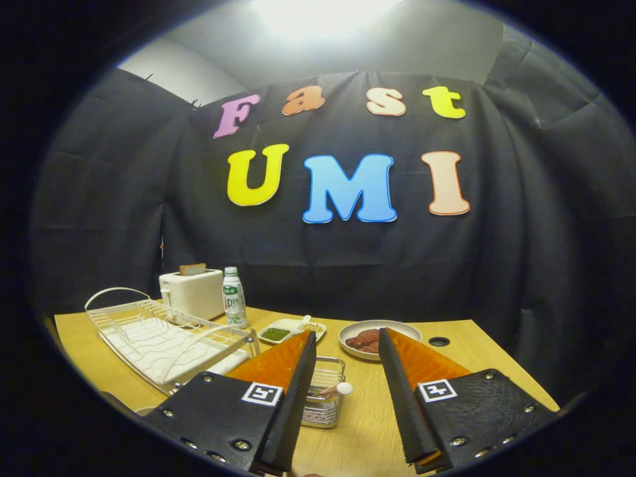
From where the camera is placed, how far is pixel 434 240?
0.668 metres

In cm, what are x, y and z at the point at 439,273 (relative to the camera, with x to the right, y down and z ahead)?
(41.4, 13.6, 65.3)

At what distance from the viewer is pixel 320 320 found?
2.137ft

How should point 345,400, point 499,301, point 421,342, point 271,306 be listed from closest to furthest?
point 345,400 → point 421,342 → point 499,301 → point 271,306

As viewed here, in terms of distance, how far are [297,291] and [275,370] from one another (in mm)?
722

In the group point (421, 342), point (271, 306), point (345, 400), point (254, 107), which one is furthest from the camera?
point (254, 107)

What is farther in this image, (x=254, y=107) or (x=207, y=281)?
(x=254, y=107)

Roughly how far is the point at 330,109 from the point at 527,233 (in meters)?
0.990

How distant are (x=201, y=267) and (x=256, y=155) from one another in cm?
59.2

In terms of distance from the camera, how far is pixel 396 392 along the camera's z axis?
0.072m

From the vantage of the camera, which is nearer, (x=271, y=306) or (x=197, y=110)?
(x=271, y=306)

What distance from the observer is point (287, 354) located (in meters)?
0.106

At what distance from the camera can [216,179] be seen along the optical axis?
93.3cm

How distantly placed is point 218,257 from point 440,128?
1.139 meters

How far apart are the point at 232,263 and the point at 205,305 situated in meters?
0.325

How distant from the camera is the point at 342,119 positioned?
0.798m

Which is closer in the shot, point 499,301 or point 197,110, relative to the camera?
point 499,301

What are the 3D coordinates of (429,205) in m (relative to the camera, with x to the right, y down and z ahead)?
(0.388, -0.140, 0.685)

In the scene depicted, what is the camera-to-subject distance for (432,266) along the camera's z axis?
66.2 cm

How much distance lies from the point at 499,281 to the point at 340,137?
0.882 meters

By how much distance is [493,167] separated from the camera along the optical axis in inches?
23.10

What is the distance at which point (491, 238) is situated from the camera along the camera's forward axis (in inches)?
23.30

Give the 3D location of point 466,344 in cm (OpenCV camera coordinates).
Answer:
(34.3, 29.0, 36.8)
